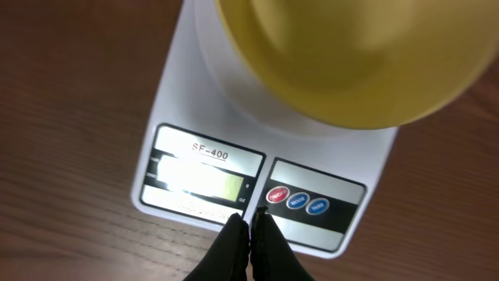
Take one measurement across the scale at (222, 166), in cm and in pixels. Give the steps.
Real size ≈ 15.0 cm
Opposite edges: (154, 103), (381, 170)
Size in pixels = sqrt((381 - 154)^2 + (170 - 103)^2) = 237 px
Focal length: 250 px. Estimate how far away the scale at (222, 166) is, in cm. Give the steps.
Depth = focal length * real size / size in pixels = 250 * 15.0 / 237 = 15.8 cm
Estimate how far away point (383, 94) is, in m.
0.116
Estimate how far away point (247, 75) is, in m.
0.136
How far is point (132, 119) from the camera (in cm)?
16.6
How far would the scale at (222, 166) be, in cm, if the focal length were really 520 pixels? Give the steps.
Depth = focal length * real size / size in pixels = 520 * 15.0 / 237 = 32.9 cm
